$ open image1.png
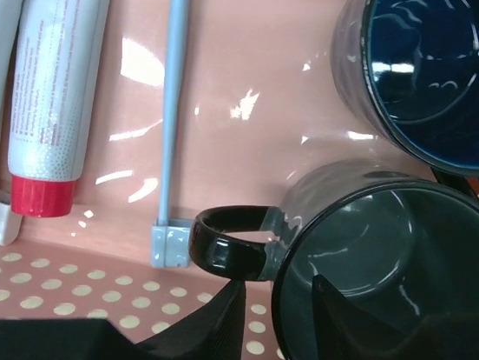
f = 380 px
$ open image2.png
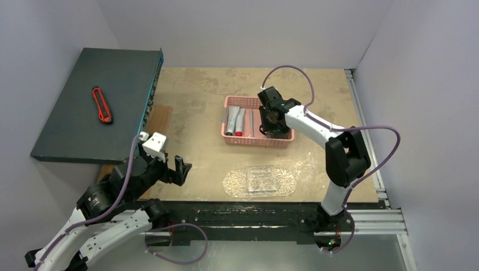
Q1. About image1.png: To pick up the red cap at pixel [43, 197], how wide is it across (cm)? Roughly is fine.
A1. About 2 centimetres

